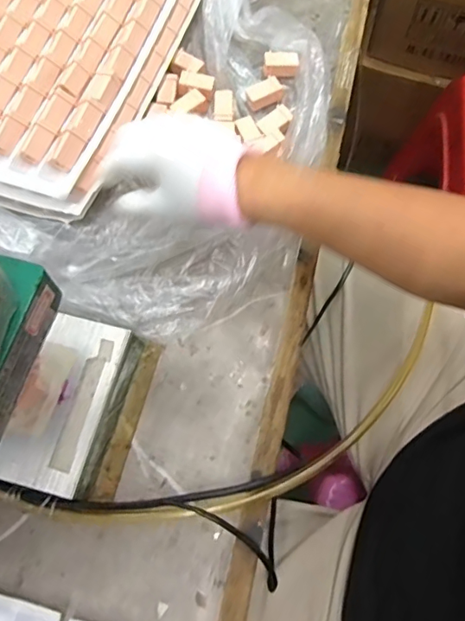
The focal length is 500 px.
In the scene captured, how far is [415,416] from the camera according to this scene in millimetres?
486

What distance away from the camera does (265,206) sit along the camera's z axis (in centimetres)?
34.0

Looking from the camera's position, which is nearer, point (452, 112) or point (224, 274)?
point (224, 274)

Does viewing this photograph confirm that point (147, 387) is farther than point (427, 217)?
Yes

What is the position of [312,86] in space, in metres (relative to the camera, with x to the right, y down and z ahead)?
(0.074, -0.209, 0.438)

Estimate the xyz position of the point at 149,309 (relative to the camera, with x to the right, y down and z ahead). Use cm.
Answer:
(-7.1, -0.4, 42.8)

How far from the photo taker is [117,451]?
0.41m

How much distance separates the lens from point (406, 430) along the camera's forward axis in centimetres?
49.1

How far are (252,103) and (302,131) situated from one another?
0.10 meters

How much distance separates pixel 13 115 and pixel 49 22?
0.12 metres

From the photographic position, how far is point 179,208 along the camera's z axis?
0.36 meters

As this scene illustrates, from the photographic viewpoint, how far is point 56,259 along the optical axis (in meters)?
0.43

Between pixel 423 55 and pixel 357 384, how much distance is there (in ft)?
2.21

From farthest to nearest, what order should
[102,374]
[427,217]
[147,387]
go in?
[147,387]
[102,374]
[427,217]

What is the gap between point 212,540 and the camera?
1.271ft

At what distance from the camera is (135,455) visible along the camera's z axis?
0.41 metres

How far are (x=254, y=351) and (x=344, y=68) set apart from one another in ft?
0.99

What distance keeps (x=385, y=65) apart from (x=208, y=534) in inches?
34.30

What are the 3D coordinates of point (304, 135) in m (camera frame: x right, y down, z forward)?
(0.065, -0.159, 0.431)

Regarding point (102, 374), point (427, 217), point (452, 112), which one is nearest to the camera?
point (427, 217)

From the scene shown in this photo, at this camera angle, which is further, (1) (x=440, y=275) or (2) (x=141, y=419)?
(2) (x=141, y=419)

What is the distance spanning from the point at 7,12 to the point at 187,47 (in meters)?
0.18

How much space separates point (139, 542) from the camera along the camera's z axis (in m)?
0.38
